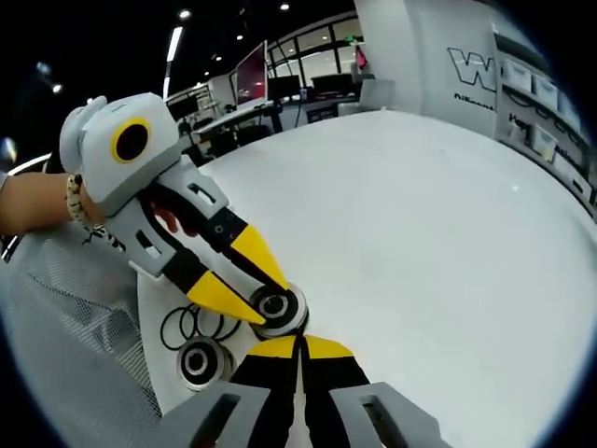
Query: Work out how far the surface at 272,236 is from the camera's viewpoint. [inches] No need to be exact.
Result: 8
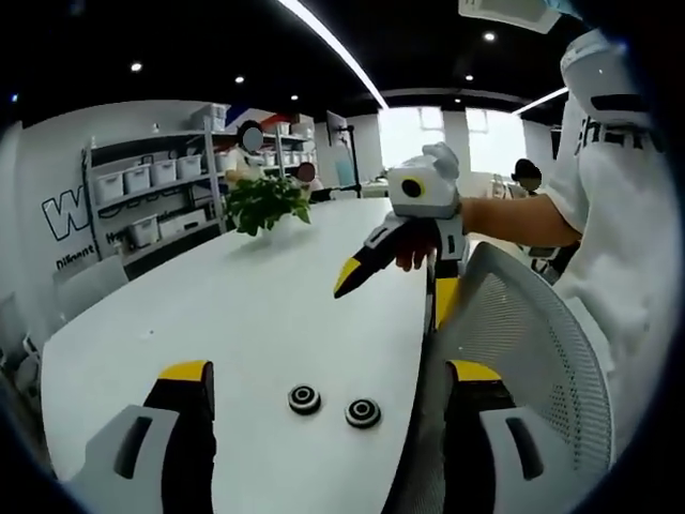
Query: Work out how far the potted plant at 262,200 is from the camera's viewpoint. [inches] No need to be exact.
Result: 33
